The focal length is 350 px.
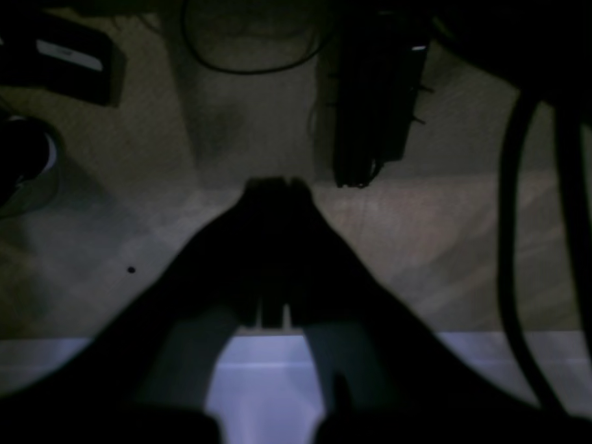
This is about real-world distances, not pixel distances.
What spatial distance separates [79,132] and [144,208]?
215 millimetres

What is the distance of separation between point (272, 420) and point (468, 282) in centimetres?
70.7

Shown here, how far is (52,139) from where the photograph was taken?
64.8 cm

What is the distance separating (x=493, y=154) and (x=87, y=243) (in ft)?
3.171

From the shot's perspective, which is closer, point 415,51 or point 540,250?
point 415,51

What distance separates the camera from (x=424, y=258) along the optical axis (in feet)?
3.217

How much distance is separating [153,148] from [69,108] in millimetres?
160

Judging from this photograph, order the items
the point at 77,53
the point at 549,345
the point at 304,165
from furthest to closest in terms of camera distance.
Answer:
the point at 549,345 → the point at 304,165 → the point at 77,53

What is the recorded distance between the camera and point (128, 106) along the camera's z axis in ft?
2.006

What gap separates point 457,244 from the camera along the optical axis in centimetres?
94.2

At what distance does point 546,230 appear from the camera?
92.6 centimetres

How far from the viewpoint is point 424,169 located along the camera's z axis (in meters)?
0.760

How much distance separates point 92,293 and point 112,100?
689 millimetres

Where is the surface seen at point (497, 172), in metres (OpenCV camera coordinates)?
(0.424, -0.104, 0.781)

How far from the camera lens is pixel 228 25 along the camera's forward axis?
20.77 inches

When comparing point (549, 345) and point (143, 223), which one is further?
point (549, 345)

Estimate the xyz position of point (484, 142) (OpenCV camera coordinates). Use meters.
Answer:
(0.368, -0.156, 0.723)

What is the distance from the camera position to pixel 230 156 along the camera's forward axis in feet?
2.297

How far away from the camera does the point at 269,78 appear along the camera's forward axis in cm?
59.0

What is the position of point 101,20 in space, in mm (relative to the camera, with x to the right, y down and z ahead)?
(-294, -305, 508)

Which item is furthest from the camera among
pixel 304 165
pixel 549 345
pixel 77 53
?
pixel 549 345

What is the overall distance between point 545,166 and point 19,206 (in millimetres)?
1173

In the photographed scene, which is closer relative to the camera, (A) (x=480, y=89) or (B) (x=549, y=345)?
(A) (x=480, y=89)
